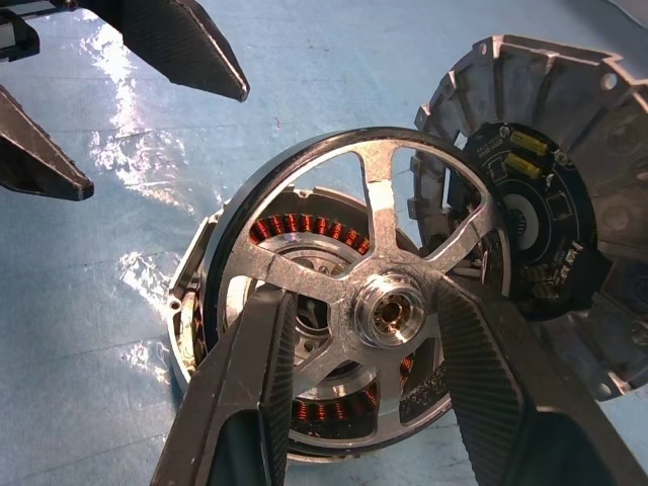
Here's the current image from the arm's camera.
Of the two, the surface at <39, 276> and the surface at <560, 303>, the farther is the surface at <39, 276>.
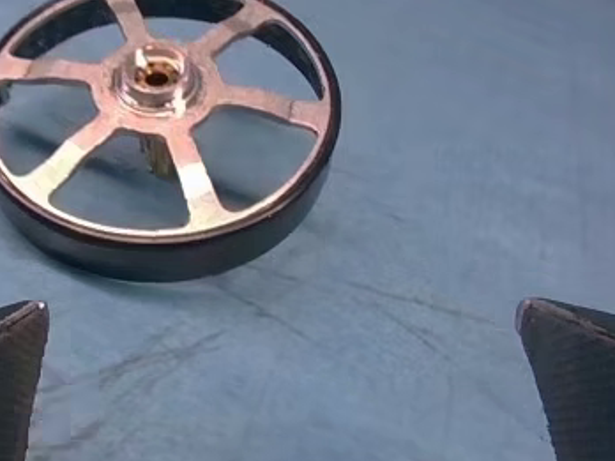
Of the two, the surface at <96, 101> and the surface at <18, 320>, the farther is the surface at <96, 101>.
